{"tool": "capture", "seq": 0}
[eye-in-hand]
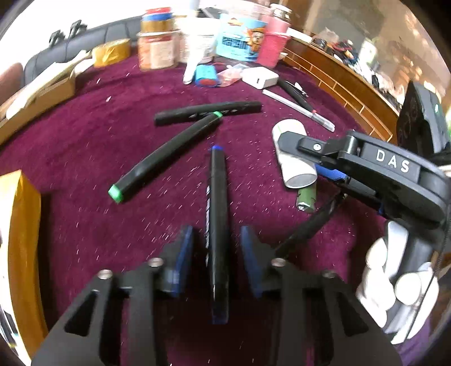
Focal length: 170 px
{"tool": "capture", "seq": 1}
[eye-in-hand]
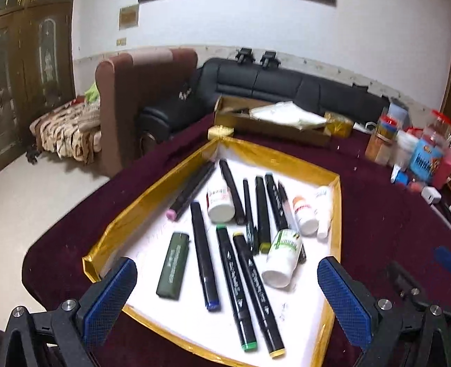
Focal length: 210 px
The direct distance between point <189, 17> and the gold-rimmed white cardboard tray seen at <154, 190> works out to 2014 millimeters.
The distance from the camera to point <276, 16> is 1306 millimeters.
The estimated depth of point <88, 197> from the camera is 276 millimeters.
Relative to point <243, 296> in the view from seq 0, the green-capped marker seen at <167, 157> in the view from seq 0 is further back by 44 millimeters.
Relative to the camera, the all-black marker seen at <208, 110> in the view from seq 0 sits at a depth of 189 millimeters.
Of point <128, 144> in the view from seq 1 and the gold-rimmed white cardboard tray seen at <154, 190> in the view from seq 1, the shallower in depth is the gold-rimmed white cardboard tray seen at <154, 190> in the view from seq 1.
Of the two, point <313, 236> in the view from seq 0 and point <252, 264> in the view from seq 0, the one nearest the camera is point <252, 264> in the view from seq 0.
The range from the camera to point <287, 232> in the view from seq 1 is 221 millimeters.
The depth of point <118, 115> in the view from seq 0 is 182 millimeters.
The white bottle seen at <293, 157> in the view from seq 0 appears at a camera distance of 131 millimeters.
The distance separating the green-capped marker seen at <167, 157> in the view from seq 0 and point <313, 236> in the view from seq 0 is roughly 150 millimeters.
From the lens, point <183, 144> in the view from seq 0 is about 158 millimeters away.
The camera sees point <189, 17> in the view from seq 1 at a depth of 1523 millimeters.
